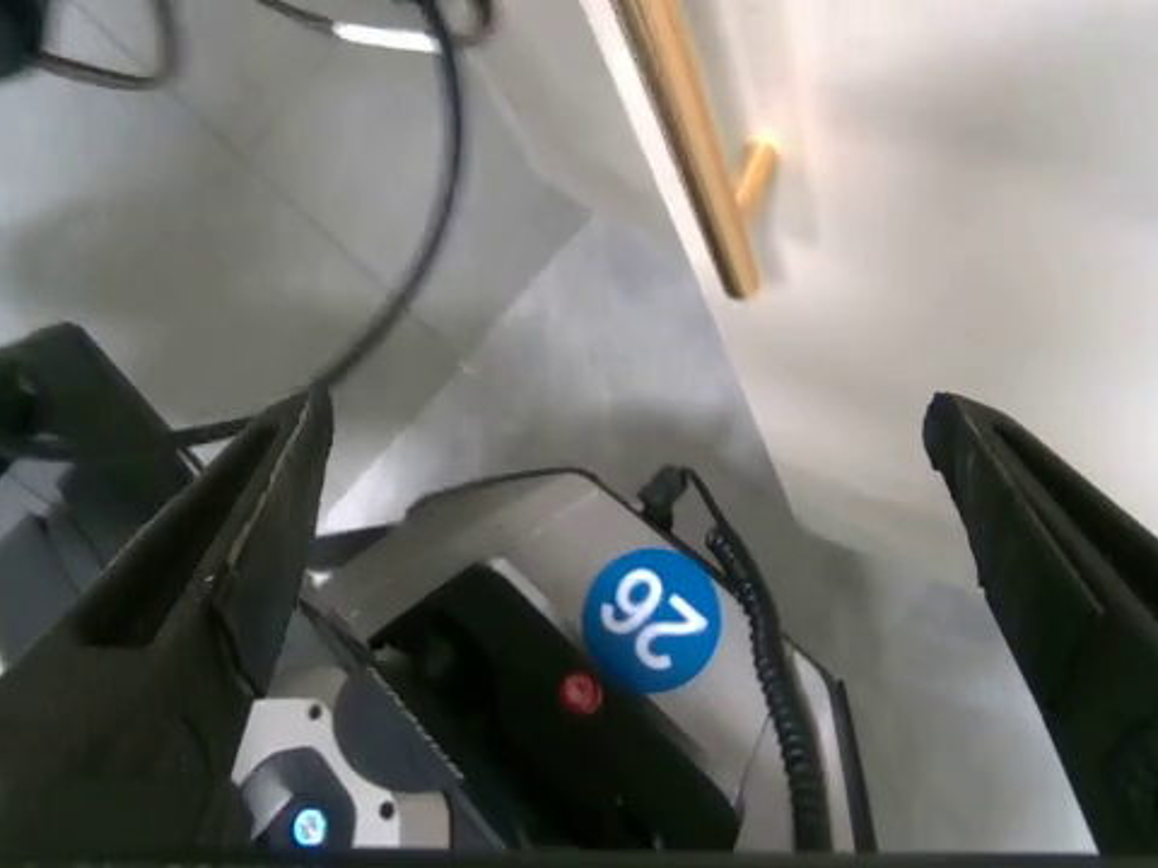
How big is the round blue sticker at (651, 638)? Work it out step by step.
True span ≈ 10.1 cm
Edges: (651, 550), (651, 693)
Span in pixels = 693 − 550 = 143 px
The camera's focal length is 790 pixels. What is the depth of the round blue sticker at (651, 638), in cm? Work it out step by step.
Distance from the camera = focal length × true span ÷ span in pixels = 790 × 10.1 ÷ 143 = 55.8 cm
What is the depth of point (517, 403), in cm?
91.1
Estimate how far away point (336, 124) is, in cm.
65.9
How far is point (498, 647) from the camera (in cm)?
60.4
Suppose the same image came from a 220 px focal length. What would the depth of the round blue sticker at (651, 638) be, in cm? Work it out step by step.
Distance from the camera = focal length × true span ÷ span in pixels = 220 × 10.1 ÷ 143 = 15.5 cm
